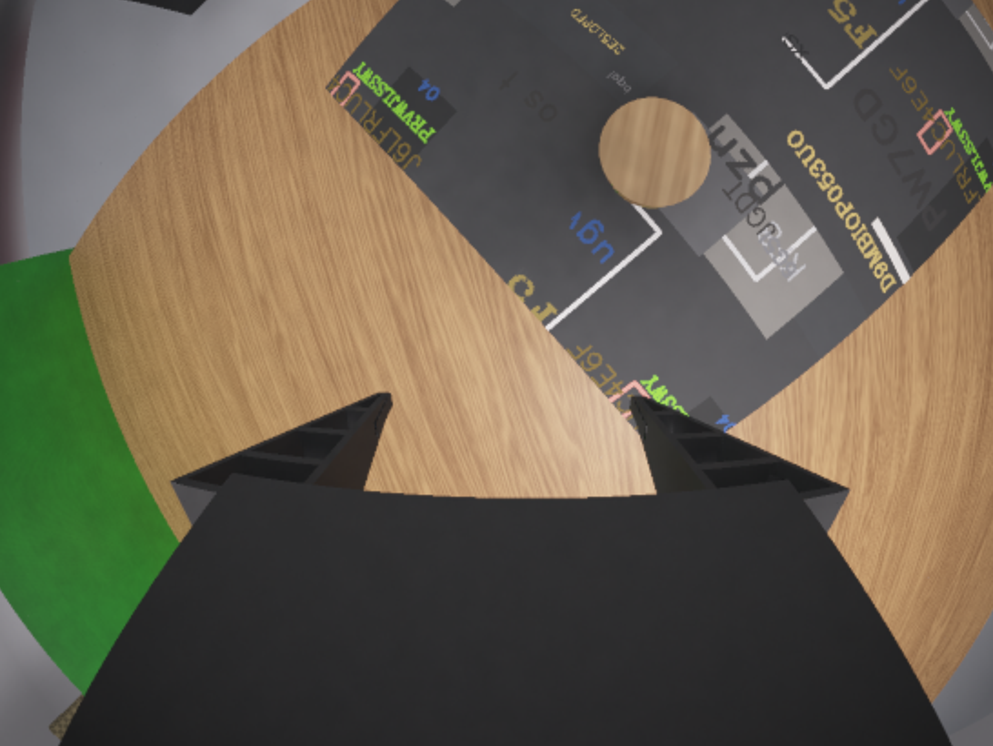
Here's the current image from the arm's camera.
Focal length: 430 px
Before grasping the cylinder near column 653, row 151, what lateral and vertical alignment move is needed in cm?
Just 5.3 centimetres right and 7.9 centimetres up.
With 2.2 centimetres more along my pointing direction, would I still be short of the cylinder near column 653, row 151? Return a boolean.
True
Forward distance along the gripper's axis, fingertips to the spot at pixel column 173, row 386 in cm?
17.2 centimetres more.
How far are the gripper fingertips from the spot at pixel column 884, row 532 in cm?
The spot at pixel column 884, row 532 is 28.2 centimetres away.
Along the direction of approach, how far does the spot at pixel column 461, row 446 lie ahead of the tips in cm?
Around 9.4 centimetres forward.
